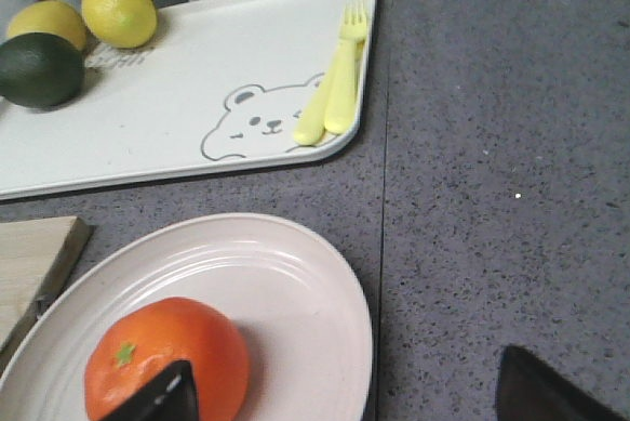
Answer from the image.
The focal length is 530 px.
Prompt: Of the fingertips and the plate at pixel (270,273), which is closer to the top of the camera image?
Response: the plate at pixel (270,273)

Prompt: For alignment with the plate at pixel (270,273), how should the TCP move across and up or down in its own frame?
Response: left 4.5 cm, then down 5.0 cm

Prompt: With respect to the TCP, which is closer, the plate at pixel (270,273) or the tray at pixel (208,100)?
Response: the plate

